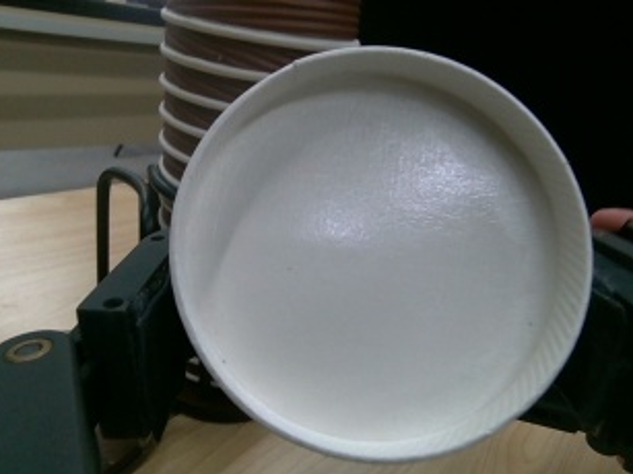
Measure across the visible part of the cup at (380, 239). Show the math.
Actual span ~ 6.4 cm
Edge pixels: (380, 48), (380, 460)
Apparent span = 460 - 48 = 412 px
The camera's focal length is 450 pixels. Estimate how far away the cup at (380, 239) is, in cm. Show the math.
Distance from the camera = focal length * actual span / apparent span = 450 * 6.4 / 412 = 7.0 cm
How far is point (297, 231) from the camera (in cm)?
7.7
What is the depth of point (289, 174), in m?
0.077
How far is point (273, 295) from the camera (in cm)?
7.6
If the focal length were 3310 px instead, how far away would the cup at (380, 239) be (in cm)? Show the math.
Distance from the camera = focal length * actual span / apparent span = 3310 * 6.4 / 412 = 51.4 cm
